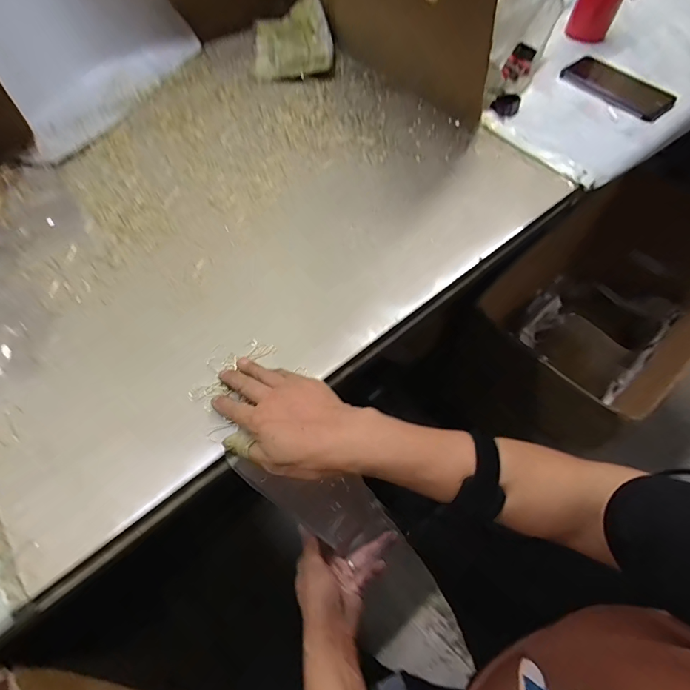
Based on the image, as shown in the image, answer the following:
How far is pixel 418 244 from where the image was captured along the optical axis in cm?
51.3

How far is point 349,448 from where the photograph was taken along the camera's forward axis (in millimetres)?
320

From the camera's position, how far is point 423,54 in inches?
21.69

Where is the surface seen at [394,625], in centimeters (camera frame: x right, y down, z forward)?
(10.7, 61.1, 91.1)

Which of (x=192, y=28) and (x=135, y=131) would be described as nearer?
(x=135, y=131)

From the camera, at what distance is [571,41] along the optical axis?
2.553ft

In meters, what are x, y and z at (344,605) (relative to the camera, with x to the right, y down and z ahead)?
(0.000, 0.267, 0.428)

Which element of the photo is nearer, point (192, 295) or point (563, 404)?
point (192, 295)

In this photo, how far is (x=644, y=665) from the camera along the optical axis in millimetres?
248

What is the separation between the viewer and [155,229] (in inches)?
21.22

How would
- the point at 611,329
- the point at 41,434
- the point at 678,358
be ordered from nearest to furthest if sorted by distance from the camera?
the point at 41,434, the point at 678,358, the point at 611,329

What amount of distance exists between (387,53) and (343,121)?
12.8cm

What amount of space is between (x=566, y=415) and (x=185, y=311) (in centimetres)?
64.7

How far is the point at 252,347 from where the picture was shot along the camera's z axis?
1.452 feet

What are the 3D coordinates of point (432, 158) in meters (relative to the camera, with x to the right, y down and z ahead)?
(0.124, -0.265, 0.594)

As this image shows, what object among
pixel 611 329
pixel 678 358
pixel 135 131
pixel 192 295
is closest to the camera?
pixel 192 295

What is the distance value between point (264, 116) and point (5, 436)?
54.7cm

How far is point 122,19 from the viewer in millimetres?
716

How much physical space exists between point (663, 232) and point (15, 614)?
1309 millimetres

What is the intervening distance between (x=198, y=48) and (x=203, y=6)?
0.078 m

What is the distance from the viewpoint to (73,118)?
664 millimetres

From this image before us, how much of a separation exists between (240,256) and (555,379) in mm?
553

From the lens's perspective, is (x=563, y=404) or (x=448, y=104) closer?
(x=448, y=104)
